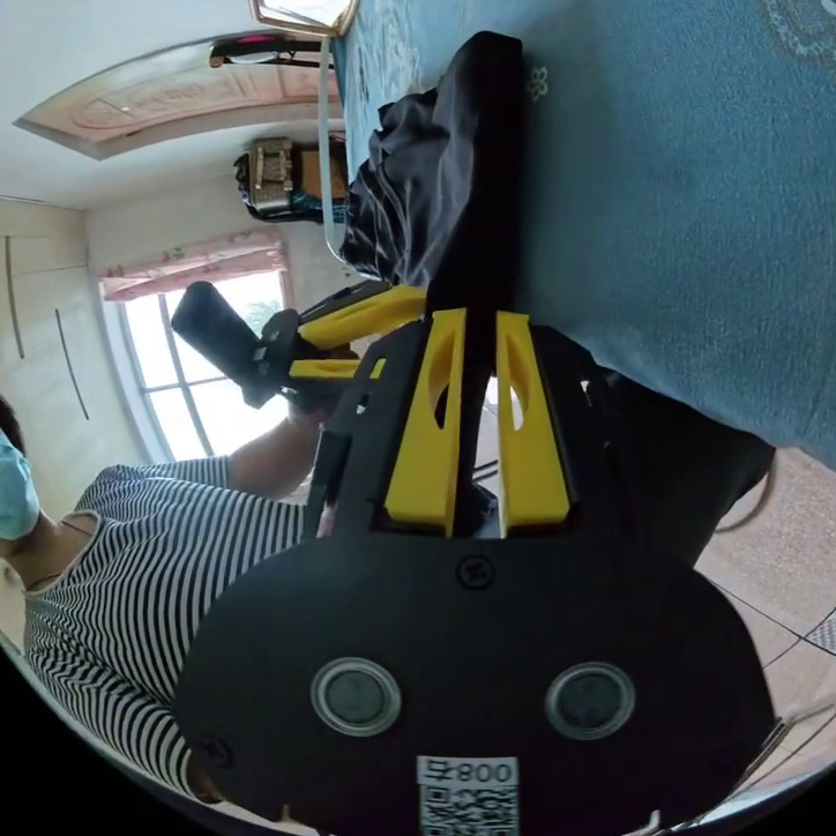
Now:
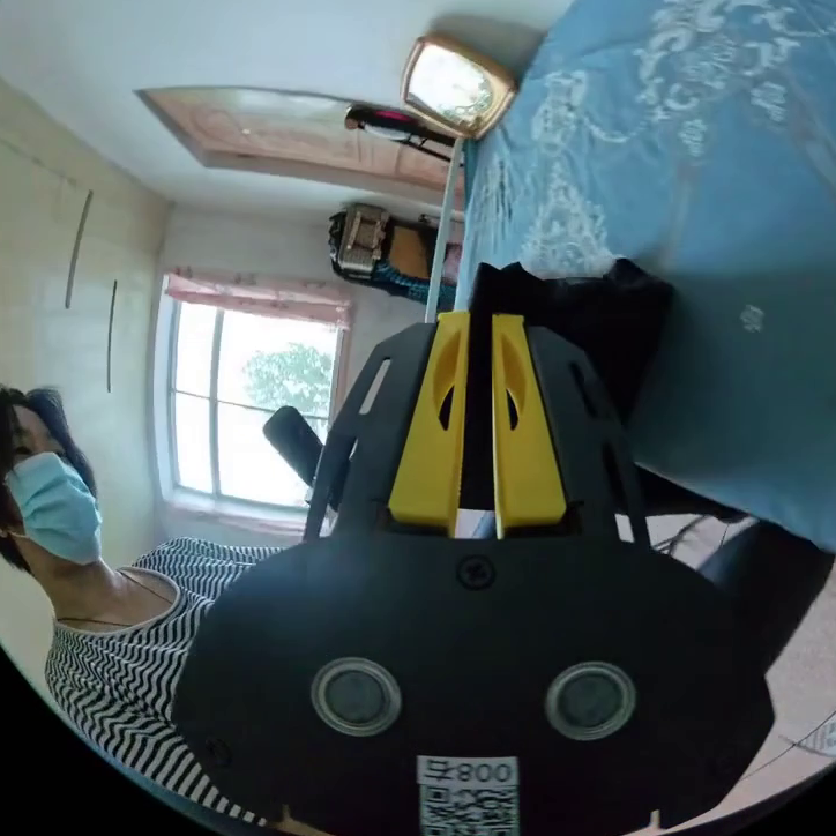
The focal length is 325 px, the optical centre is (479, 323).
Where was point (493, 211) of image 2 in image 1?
[359, 101]
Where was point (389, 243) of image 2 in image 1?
[299, 170]
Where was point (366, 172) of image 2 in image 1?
[254, 105]
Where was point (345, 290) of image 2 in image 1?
[272, 232]
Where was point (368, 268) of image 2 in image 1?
[285, 202]
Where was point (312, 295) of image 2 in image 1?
[241, 247]
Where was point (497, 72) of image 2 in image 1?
out of view
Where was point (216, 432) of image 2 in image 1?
[195, 414]
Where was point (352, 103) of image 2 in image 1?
[213, 41]
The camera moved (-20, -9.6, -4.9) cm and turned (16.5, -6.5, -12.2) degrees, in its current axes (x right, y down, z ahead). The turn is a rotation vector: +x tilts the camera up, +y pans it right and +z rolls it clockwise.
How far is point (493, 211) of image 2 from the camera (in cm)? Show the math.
In image 1: (359, 101)
Lens distortion: too large to triangulate
Depth ≈ 114.3 cm
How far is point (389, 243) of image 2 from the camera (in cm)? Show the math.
In image 1: (299, 170)
Lens distortion: too large to triangulate
Depth ≈ 306.4 cm
